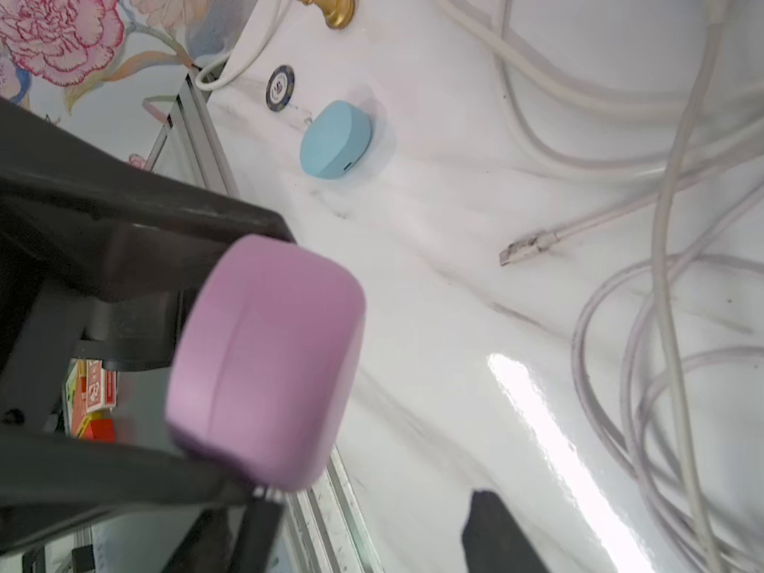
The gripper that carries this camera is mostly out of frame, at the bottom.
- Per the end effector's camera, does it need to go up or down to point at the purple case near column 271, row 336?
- Up.
